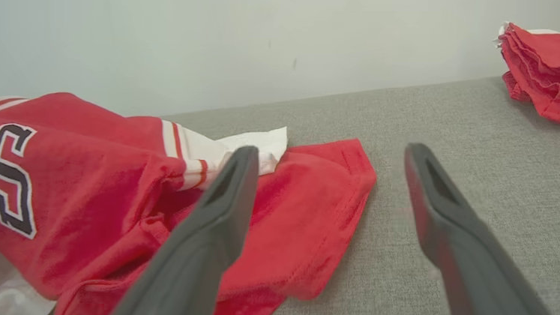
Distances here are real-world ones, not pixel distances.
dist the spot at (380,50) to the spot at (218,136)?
roughly 30.3 centimetres
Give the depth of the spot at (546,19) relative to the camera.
I'd say 46.2 centimetres.
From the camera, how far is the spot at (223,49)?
I'd say 59.1 centimetres.
